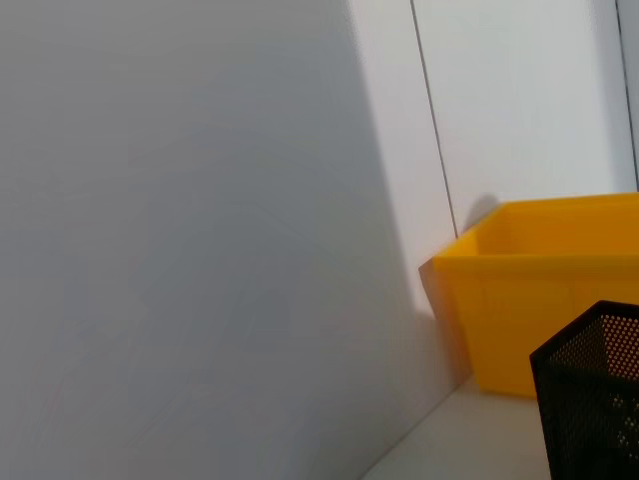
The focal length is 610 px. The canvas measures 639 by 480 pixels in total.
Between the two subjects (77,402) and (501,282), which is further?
(501,282)

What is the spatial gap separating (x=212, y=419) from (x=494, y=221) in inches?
11.49

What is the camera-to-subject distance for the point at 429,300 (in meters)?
0.474

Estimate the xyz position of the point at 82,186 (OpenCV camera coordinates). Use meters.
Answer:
(-0.108, -0.026, 0.287)

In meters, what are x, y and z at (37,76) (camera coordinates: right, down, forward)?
(-0.122, -0.074, 0.273)

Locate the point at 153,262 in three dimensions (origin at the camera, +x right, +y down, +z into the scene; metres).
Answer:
(-0.082, 0.010, 0.312)

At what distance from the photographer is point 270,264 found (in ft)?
1.194

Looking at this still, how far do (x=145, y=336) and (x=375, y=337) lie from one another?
0.178 m

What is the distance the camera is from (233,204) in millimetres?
345

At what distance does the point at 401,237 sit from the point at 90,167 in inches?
9.30

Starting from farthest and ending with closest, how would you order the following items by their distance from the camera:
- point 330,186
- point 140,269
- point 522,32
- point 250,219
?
point 522,32 → point 330,186 → point 250,219 → point 140,269

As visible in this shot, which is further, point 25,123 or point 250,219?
point 250,219

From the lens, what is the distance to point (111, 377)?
298 mm

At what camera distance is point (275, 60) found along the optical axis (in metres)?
0.365

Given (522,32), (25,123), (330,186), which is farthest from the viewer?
(522,32)

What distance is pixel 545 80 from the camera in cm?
59.6

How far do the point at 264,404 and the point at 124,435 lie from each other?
0.088 meters

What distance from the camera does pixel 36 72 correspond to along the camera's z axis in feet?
0.894

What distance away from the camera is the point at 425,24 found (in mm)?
464

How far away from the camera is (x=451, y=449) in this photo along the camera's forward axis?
0.416 m

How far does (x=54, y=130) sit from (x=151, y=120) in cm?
4.9

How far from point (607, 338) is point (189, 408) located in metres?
0.232

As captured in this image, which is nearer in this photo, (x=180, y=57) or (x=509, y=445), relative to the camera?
(x=180, y=57)
